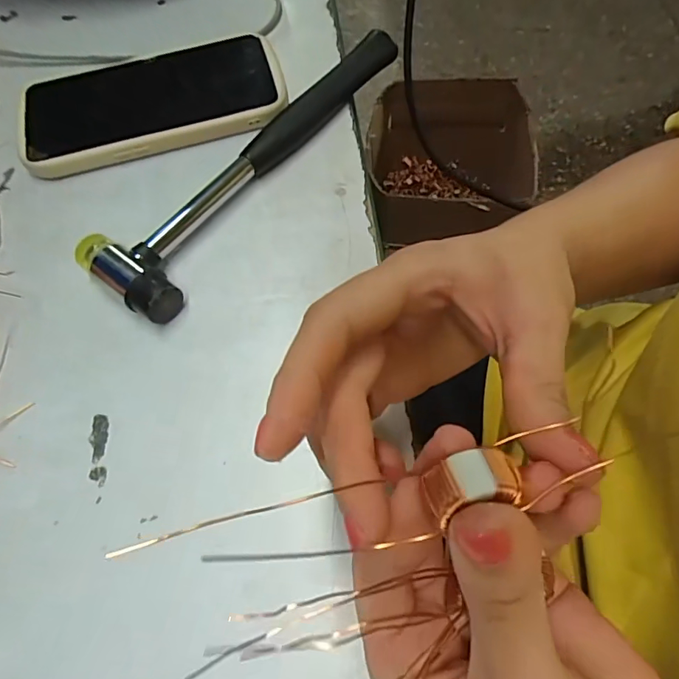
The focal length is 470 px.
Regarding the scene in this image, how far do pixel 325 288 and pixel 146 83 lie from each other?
210 mm

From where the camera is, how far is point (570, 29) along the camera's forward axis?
4.653 ft

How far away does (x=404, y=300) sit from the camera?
0.147 meters

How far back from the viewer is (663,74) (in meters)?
1.262

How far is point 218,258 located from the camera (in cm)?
26.2

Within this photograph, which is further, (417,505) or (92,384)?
(92,384)

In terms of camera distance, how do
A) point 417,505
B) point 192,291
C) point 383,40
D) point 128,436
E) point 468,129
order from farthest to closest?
point 468,129 > point 383,40 > point 192,291 > point 128,436 > point 417,505

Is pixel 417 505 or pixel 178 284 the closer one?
pixel 417 505

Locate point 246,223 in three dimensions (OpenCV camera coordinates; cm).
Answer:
(-5.3, -6.6, 27.0)

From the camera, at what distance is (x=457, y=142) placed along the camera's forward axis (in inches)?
38.88

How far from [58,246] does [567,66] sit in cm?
149.8

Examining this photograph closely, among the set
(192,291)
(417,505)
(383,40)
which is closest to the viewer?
(417,505)

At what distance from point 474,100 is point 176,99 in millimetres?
747

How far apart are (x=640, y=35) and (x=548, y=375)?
5.574 feet

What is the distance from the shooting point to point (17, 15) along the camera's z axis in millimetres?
366

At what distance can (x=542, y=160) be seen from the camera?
1195mm

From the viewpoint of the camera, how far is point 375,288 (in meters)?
0.145

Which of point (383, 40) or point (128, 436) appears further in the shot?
point (383, 40)

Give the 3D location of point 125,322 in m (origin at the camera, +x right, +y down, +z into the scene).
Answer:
(-0.113, -0.009, 0.248)

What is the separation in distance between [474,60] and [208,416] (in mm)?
1458

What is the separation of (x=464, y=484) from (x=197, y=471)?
14.4 centimetres

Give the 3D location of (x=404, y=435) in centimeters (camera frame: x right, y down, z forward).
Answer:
(3.0, 4.4, 21.7)

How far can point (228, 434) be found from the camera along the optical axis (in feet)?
0.739
